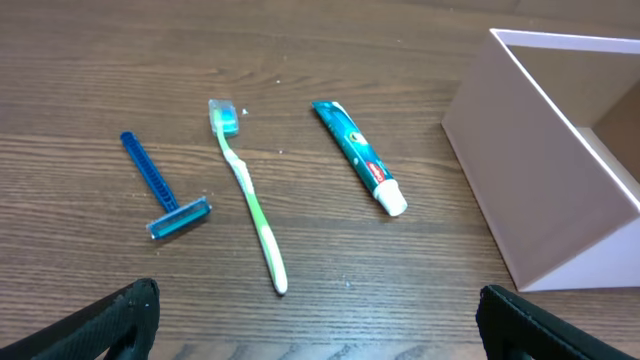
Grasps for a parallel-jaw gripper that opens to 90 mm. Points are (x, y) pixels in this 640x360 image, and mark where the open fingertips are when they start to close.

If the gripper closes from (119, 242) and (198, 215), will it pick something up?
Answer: No

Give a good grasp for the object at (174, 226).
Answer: [[143, 237], [220, 212]]

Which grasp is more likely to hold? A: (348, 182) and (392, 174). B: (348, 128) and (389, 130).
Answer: A

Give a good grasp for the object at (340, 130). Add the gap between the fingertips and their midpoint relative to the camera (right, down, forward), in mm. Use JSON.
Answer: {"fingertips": [[307, 138], [382, 143]], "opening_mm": 71, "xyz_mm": [23, -38, 306]}

